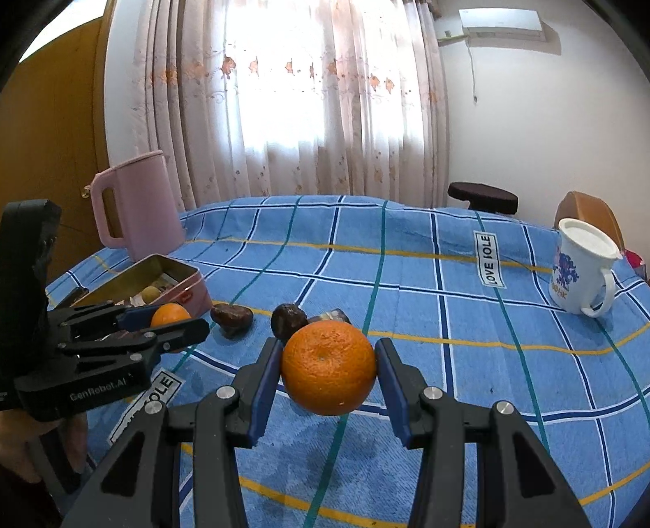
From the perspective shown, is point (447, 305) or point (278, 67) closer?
point (447, 305)

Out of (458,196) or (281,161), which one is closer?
(281,161)

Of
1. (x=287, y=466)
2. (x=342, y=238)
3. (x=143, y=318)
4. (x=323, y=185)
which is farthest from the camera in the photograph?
(x=323, y=185)

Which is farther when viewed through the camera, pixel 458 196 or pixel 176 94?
pixel 458 196

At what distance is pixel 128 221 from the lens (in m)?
0.388

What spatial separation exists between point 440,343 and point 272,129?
49.96 inches

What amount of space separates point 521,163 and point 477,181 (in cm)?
50.0

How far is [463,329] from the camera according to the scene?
0.687 ft

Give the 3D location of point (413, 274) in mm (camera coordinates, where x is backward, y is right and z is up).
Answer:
(-303, 111, -12)

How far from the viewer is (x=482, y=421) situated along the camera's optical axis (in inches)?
2.34

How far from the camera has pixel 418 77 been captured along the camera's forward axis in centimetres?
155.1

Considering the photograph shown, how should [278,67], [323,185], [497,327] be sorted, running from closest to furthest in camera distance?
[497,327], [278,67], [323,185]

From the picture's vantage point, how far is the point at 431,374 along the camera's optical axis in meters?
0.170

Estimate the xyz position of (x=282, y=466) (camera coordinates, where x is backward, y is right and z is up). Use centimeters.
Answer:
(-11.7, -2.7, -12.4)

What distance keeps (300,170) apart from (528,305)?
4.111 ft

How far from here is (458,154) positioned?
2.029 metres

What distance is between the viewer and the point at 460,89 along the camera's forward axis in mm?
1710

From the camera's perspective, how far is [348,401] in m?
0.096

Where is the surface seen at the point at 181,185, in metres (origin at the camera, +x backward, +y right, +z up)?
(-0.928, -0.620, 0.349)

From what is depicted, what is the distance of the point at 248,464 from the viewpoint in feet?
0.382

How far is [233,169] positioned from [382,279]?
3.296 feet

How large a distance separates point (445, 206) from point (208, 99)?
2.189 metres
